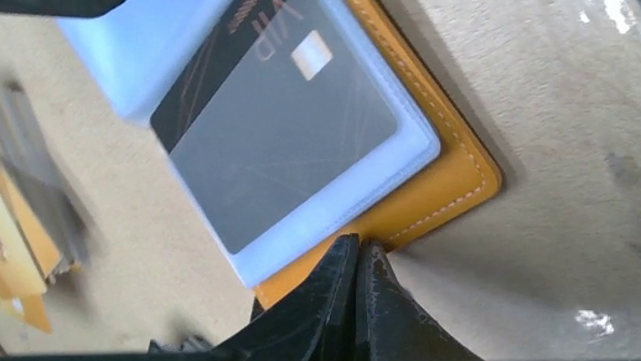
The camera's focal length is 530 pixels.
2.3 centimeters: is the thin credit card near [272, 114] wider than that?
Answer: yes
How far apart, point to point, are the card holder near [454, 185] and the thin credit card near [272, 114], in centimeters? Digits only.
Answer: 5.3
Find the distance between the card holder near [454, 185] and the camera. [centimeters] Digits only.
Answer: 12.9
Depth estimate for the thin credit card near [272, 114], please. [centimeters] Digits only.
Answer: 14.3
